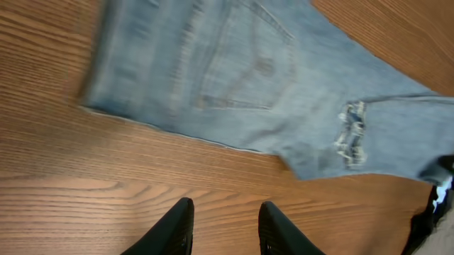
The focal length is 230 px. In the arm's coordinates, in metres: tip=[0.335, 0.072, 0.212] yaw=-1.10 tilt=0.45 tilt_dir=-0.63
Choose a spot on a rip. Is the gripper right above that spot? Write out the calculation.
Rip: pixel (349, 141)
Going straight down, the gripper lands at: (156, 113)
Gap right in the picture: about 0.359 m
Gap up in the picture: about -0.080 m
Picture right, in the arm's axes = (cos(yaw), sin(yaw)) = (cos(-1.10), sin(-1.10)) = (0.454, -0.891)
Picture up, in the arm's axes = (-sin(yaw), cos(yaw)) = (0.891, 0.454)
Move = gap right * picture right + gap up * picture up = 0.359 * (0.454, -0.891) + (-0.080) * (0.891, 0.454) = (0.092, -0.356) m
Goal = tip + move = (0.335, 0.072) + (0.092, -0.356) = (0.427, -0.284) m
Length of the move = sqrt(0.092^2 + (-0.356)^2) = 0.368 m
Lined up (within 0.02 m)? 0.368 >= 0.02, so no
